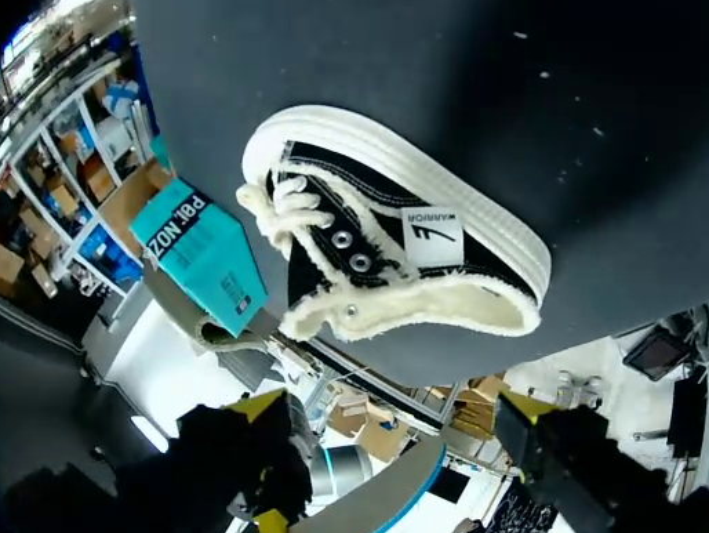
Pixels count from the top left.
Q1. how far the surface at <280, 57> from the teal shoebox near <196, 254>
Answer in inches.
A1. 14.3 in

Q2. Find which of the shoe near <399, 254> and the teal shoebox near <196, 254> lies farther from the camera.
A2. the teal shoebox

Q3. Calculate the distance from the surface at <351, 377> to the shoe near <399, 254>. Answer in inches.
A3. 51.9 in

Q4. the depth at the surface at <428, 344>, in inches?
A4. 16.2 in

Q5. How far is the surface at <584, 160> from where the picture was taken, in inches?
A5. 4.3 in

